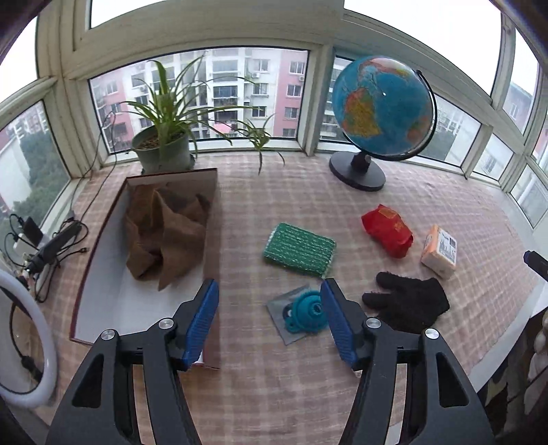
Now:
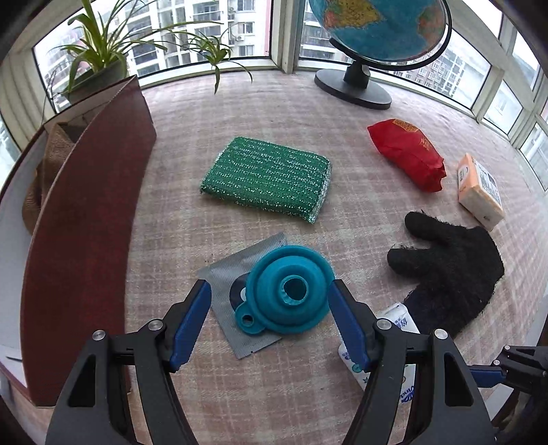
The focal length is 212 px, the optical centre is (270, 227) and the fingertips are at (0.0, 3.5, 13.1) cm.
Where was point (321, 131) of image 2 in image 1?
[332, 217]
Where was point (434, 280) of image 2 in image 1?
[392, 310]
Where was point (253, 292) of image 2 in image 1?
[296, 312]
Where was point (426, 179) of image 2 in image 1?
[395, 250]
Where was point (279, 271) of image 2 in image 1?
[310, 301]
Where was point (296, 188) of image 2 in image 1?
[316, 260]
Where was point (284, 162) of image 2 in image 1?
[309, 243]
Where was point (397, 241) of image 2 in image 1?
[370, 289]
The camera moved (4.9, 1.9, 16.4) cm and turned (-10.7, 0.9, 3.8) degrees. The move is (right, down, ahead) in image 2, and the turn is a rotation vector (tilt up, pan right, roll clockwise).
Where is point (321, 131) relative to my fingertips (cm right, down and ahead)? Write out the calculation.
Same point in image 1: (332, 217)
Lens distortion: too large to triangulate
Estimated depth ≈ 26.1 cm
Right of the camera ≈ 7.0 cm
Down from the camera ≈ -13.1 cm
Offset = (right, down, depth) − fingertips = (7.0, -13.1, 26.1) − (0.0, 3.5, 13.1) = (7.0, -16.6, 13.0) cm
Would closing now pinch that exact spot? no
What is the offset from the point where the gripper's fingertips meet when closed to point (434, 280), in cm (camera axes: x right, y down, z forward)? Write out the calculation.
Same point in image 1: (392, 310)
Lens distortion: too large to triangulate
Estimated depth ≈ 14.3 cm
Right of the camera ≈ 14.7 cm
Down from the camera ≈ 4.8 cm
Offset = (right, down, depth) − fingertips = (14.7, 4.8, 14.3) − (0.0, 3.5, 13.1) = (14.7, 1.3, 1.2) cm
Would closing now pinch that exact spot? no
